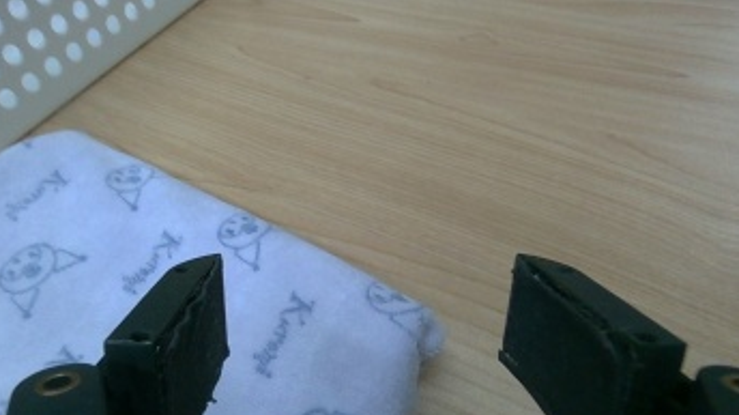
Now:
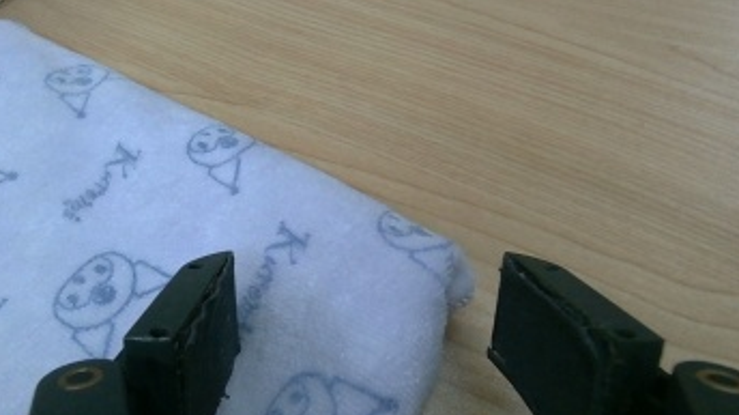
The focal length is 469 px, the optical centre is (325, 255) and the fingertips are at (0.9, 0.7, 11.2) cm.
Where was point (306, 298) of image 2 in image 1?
[312, 351]
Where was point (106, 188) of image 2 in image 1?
[155, 266]
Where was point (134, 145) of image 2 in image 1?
[176, 232]
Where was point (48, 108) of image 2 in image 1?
[109, 203]
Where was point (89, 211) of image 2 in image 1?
[142, 285]
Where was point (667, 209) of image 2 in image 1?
[604, 271]
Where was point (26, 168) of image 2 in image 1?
[94, 252]
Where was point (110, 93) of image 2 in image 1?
[156, 190]
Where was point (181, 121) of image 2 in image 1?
[212, 211]
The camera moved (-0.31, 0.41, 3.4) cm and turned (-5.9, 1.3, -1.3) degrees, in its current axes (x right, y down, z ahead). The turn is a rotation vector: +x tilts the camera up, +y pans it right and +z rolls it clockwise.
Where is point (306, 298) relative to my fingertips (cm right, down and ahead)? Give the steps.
Match in image 1: (312, 351)
Lens distortion: small
Without the rotation = (312, 351) rotated by (5.9, -1.3, 1.3) degrees = (300, 301)
Shift in x = 300 - 306 = -6 px, too small to triangulate
Estimated depth ≈ 10.2 cm
Right of the camera = (x - centre x) * depth / focal length = (306 - 325) * 10.2 / 469 = -0.4 cm
Down from the camera = (y - centre y) * depth / focal length = (298 - 255) * 10.2 / 469 = 0.9 cm
Offset = (right, down, depth) - fingertips = (-0.4, 0.9, 10.2) - (0.9, 0.7, 11.2) = (-1.3, 0.2, -1.0) cm
Would closing now pinch that exact spot? yes
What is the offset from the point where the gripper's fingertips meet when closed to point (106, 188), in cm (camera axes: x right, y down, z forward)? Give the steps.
Match in image 1: (155, 266)
Lens distortion: small
Without the rotation = (155, 266) rotated by (5.9, -1.3, 1.3) degrees = (143, 213)
Shift in x = 143 - 106 = 37 px
Pixels from centre = 143 - 325 = -182 px
Depth = (focal length * move right - pixels from centre * move ahead) / shift = (469 * (-0.31) - (-182) * 3.4) / 37 = (-145.39 - (-618.8)) / 37 = 473.41 / 37 = 12.8 cm
Right of the camera = (x - centre x) * depth / focal length = (106 - 325) * 12.8 / 469 = -6.0 cm
Down from the camera = (y - centre y) * depth / focal length = (188 - 255) * 12.8 / 469 = -1.8 cm
Offset = (right, down, depth) - fingertips = (-6.0, -1.8, 12.8) - (0.9, 0.7, 11.2) = (-6.9, -2.5, 1.6) cm
Would closing now pinch that exact spot? no
